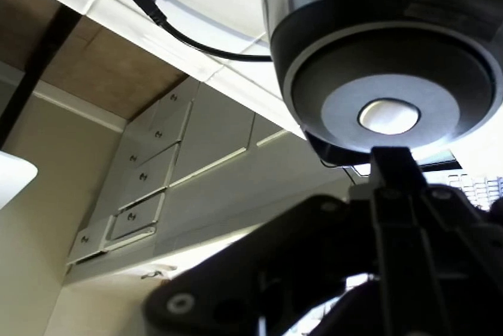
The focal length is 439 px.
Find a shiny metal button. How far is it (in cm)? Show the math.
Position in the image: (388, 117)
Edge pixels: (360, 114), (417, 120)
Size in the image = √((417 − 360)² + (120 − 114)²) = 57 px
True size ≈ 2.7 cm
Depth = focal length × true size ÷ size in the image = 439 × 2.7 ÷ 57 = 20.8 cm
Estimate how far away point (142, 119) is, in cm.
232.9
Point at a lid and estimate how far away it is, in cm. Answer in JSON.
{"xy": [393, 81], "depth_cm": 18.3}
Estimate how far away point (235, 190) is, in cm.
123.3
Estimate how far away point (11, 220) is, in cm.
201.5
